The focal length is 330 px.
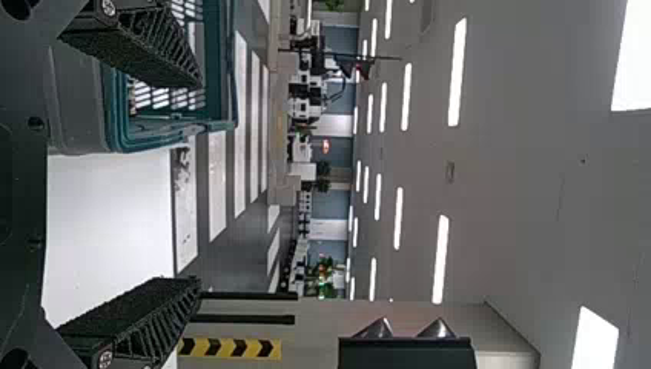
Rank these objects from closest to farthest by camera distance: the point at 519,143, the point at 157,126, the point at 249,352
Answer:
1. the point at 157,126
2. the point at 249,352
3. the point at 519,143

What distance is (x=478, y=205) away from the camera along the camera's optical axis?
3.45 metres

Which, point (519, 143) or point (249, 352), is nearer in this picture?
point (249, 352)

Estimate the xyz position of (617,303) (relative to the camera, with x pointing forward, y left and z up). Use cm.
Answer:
(179.9, -159.2, -65.8)

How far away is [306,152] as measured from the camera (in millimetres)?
9488

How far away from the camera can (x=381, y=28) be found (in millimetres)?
8698

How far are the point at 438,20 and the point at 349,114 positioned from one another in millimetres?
5747

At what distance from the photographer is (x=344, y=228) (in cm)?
1084.2

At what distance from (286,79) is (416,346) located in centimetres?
690.0

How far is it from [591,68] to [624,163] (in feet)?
2.16

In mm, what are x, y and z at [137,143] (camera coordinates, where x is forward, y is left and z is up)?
(236, 134, 28)

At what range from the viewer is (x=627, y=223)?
5.780 ft

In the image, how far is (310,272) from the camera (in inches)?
400.36

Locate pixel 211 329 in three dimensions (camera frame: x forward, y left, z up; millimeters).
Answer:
(2517, 870, -1116)

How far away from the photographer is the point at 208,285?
320.1cm

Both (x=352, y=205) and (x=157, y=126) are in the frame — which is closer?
(x=157, y=126)

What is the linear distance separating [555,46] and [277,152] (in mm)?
5399

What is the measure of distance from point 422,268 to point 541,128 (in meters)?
3.08

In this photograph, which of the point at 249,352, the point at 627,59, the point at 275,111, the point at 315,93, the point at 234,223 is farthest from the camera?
the point at 315,93

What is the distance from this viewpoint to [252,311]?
9.577ft

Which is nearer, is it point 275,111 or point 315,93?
point 275,111

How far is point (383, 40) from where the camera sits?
8720 millimetres

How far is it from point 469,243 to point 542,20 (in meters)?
2.18
